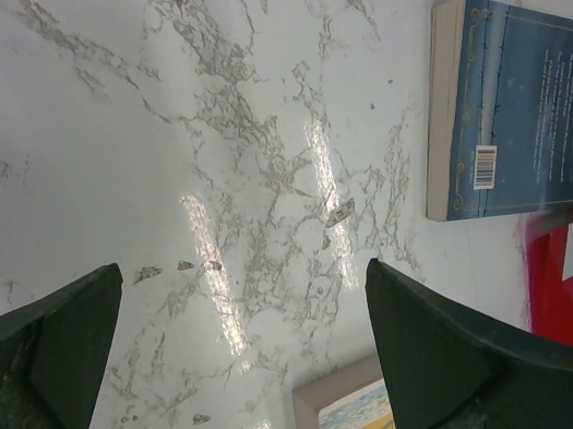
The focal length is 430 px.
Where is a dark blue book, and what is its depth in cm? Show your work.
Pixel: (510, 66)
Opposite edges: (508, 6), (508, 213)
Apparent span = 213 - 6 = 207 px
Actual span: about 14.5 cm
Distance = focal length * actual span / apparent span = 430 * 14.5 / 207 = 30.1 cm
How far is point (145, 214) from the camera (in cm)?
21.6
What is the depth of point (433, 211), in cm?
29.9
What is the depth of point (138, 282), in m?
0.218
